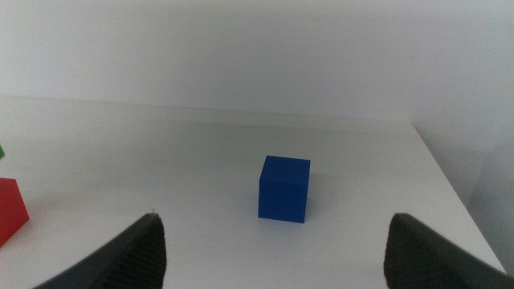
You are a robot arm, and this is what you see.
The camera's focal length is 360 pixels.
The lateral shift required before the jaws line up with the red cube at x=13, y=209 is 242 millimeters left.
Depth-wise, along the approach, the red cube at x=13, y=209 lies in front of the fingers by 206 millimeters.
